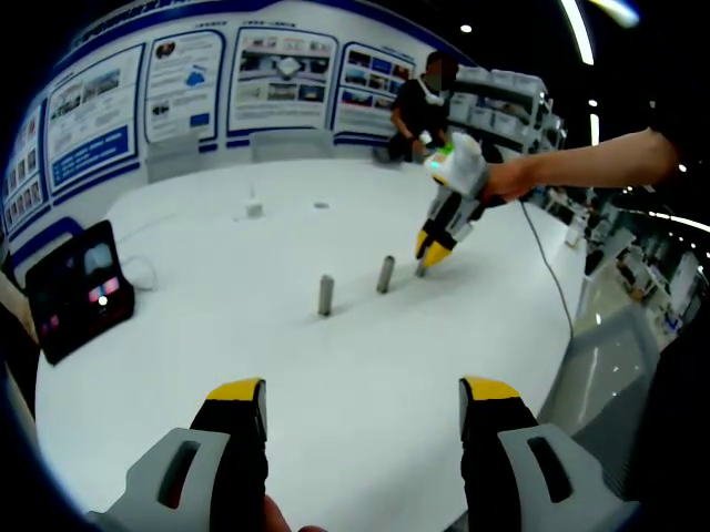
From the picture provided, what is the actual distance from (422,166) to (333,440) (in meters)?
1.50

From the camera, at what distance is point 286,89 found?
5.021 feet

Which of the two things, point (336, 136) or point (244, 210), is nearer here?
point (244, 210)

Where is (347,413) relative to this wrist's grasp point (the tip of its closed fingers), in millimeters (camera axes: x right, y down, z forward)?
(-14, 74, 74)

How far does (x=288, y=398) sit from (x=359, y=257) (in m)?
0.26

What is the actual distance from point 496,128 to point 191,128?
2.93 metres

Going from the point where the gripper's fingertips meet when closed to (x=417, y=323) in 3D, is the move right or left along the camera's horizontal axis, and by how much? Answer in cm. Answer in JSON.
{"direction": "right", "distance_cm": 7.4}

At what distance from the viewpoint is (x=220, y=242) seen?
377 mm

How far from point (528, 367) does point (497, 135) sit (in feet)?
8.83

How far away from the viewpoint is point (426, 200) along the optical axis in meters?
0.75

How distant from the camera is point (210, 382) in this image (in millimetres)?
183

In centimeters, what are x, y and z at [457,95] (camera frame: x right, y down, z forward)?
(121.2, -215.6, 210.0)

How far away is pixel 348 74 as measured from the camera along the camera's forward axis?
5.564ft

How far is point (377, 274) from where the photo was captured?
0.37 m

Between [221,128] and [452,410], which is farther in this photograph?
[221,128]

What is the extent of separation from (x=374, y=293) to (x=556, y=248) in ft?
2.69

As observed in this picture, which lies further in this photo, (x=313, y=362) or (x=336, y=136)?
(x=336, y=136)

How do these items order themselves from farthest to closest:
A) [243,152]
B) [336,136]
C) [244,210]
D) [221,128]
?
[336,136]
[243,152]
[221,128]
[244,210]

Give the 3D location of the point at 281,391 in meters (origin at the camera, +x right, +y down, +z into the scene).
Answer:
(-0.074, 0.115, 0.196)

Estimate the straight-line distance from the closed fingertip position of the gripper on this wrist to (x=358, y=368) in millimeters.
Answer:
125

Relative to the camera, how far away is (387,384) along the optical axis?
0.22 m

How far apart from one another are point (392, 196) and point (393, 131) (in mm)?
2229

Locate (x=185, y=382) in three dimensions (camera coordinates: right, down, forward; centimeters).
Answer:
(-17.7, 11.4, 17.3)

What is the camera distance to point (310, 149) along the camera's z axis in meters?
1.02

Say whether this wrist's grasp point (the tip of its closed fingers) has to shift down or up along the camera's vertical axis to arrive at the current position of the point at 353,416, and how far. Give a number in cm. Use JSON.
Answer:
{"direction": "down", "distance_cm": 7.6}

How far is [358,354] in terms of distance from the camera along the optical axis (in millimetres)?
247

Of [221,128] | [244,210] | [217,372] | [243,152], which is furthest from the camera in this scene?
[243,152]
